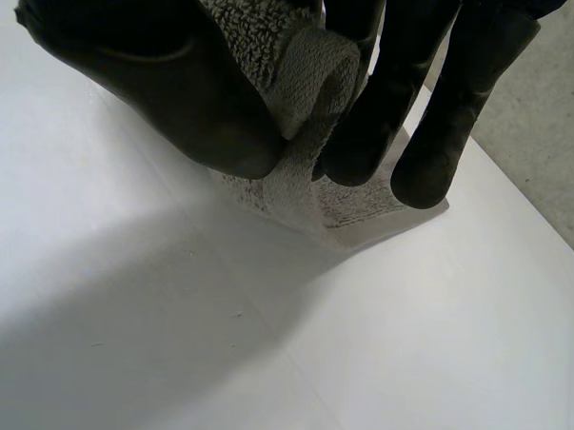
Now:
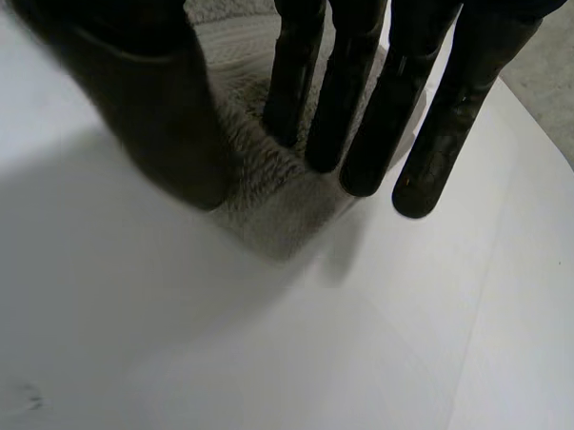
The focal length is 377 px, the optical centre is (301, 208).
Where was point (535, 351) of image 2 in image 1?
out of view
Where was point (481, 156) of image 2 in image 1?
[539, 340]
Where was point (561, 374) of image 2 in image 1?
out of view
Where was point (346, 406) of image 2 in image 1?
out of view
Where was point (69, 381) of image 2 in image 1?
out of view
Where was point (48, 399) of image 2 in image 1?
out of view
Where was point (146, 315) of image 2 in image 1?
out of view
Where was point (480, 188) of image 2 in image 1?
[543, 386]
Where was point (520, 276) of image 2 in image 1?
out of view
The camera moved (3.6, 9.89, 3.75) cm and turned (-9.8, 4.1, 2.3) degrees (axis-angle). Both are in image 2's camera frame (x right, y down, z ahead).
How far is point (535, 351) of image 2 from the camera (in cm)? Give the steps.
Match in image 1: out of view, so can't triangulate
Depth ≈ 24.0 cm
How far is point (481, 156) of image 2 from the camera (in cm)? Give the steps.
Match in image 1: (539, 340)
Lens distortion: small
With the camera's turn undone = (539, 340) rotated by (9.8, -4.1, -2.3) degrees = (498, 259)
Parallax in y = 259 - 156 = 103 px
Pixels from centre = 259 - 208 = 51 px
Depth = (focal length × move down - pixels from centre × move ahead) / parallax = (377 × 9.89 - 51 × 3.75) / 103 = (3728.53 - 191.25) / 103 = 3537.28 / 103 = 34.3 cm
